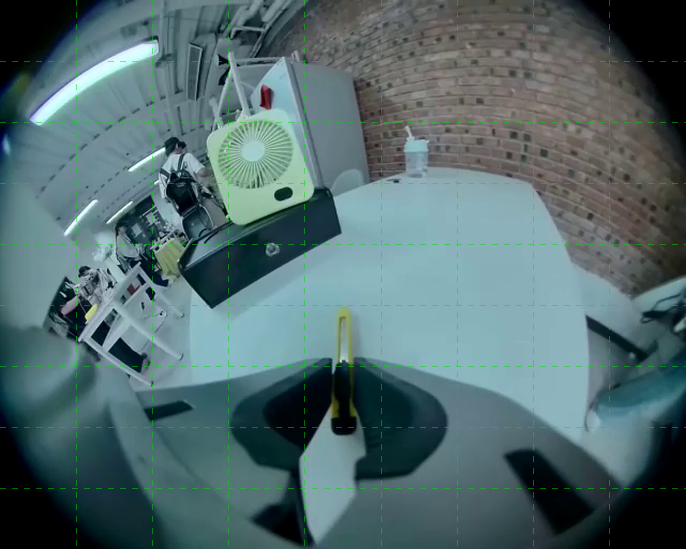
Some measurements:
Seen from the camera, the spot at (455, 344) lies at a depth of 119 mm.
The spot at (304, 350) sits 140 mm from the camera.
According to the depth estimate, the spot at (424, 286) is 171 mm from the camera.
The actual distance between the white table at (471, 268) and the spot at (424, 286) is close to 75 mm.
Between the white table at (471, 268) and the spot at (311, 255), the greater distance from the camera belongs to the spot at (311, 255).
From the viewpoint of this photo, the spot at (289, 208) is 226 mm away.
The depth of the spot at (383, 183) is 555 mm.
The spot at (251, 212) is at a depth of 210 mm.
